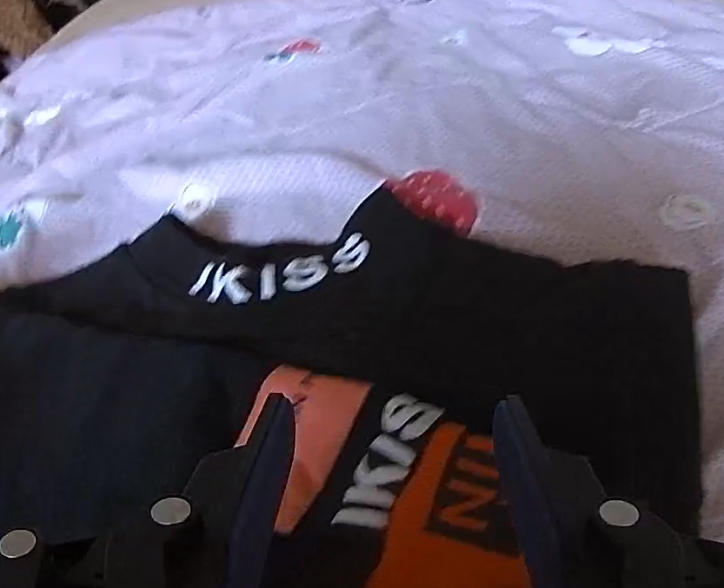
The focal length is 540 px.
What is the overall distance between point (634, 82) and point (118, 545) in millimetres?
404

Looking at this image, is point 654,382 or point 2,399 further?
point 2,399

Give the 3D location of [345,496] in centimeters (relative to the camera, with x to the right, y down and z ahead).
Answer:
(-0.6, 6.9, 17.4)

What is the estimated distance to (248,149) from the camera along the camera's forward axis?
35.7 cm

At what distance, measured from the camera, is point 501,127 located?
0.33 m

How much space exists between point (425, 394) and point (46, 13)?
2105 mm

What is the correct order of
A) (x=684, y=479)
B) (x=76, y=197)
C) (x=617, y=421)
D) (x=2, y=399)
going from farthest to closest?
(x=76, y=197) > (x=2, y=399) > (x=617, y=421) > (x=684, y=479)

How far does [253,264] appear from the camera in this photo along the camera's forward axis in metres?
0.27

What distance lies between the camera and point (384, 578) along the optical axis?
0.15 m

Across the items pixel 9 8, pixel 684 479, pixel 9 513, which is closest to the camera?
pixel 684 479

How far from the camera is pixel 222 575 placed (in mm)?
67

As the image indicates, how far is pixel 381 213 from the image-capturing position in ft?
0.86

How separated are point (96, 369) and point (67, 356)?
0.02 m

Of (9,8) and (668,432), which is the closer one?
(668,432)

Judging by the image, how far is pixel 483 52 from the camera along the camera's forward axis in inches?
15.72

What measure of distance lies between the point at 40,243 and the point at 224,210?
0.14 meters

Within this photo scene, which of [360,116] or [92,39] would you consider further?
[92,39]

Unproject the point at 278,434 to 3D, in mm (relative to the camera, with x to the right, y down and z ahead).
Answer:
(-18, 29, 108)

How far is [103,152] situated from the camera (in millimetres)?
400

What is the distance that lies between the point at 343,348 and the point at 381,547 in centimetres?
8.7

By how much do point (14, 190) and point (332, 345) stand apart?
0.36 m

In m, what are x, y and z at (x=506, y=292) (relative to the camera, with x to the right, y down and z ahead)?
(0.061, -0.001, 0.220)

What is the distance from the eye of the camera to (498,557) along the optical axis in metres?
0.14
